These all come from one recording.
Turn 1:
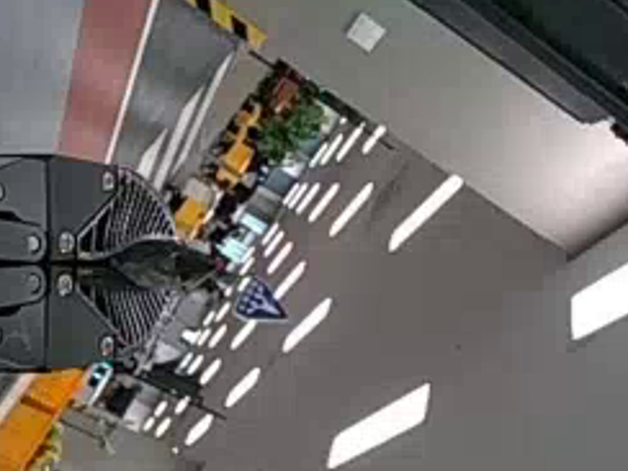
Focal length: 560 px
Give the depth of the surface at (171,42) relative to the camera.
about 4.48 meters

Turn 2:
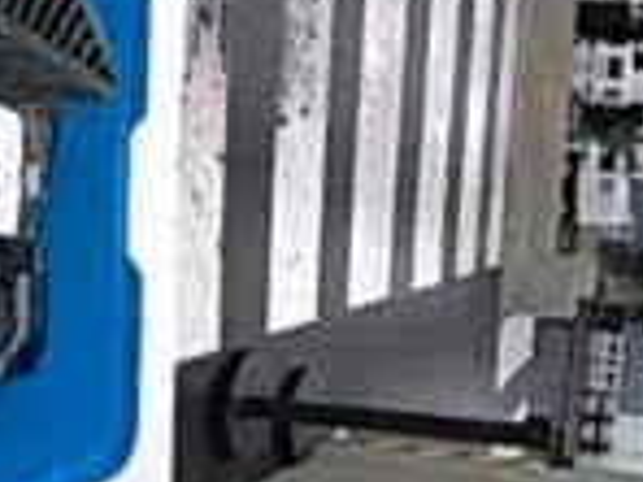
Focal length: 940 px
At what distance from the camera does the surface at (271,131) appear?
about 2.82 meters

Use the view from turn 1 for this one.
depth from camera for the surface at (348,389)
about 4.50 meters

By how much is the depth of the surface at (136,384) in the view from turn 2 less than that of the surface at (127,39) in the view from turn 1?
3.02 meters

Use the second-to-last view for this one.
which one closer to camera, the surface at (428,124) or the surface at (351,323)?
the surface at (428,124)

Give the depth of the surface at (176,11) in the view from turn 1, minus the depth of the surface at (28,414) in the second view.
3.57 meters

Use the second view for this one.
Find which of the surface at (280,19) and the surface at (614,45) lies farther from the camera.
the surface at (614,45)

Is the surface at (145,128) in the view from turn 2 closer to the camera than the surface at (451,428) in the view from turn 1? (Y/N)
Y

